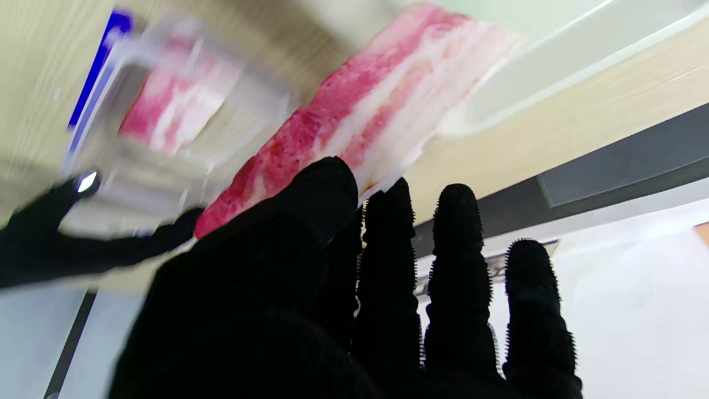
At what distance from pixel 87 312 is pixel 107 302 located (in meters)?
0.061

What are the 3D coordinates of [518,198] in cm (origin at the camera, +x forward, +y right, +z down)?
(48.6, 25.0, -0.4)

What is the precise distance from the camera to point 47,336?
3.050 feet

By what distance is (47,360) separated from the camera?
0.915 meters

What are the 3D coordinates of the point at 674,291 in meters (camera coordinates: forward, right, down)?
(0.331, 0.347, 0.102)

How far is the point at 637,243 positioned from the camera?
364 mm

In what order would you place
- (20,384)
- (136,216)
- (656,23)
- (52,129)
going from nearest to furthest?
(656,23)
(52,129)
(136,216)
(20,384)

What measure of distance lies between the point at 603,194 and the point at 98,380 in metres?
1.477

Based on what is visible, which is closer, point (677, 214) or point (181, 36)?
point (181, 36)

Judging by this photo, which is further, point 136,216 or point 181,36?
point 136,216

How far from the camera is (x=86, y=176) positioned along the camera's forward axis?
290mm

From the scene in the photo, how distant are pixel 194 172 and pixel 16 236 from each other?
164mm

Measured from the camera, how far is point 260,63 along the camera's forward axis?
0.262m

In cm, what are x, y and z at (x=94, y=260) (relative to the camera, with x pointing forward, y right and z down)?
(29.3, -26.3, 5.9)

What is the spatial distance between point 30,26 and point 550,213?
58.2 centimetres

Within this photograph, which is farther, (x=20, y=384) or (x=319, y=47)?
(x=20, y=384)

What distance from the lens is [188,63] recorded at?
24.9 centimetres

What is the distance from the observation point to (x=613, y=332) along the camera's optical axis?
348 mm

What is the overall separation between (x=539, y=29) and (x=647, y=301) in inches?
12.87

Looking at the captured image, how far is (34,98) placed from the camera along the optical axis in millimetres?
271

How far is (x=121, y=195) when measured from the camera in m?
0.415

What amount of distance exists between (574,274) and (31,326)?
1418 millimetres

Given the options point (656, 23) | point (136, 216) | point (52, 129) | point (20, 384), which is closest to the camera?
point (656, 23)
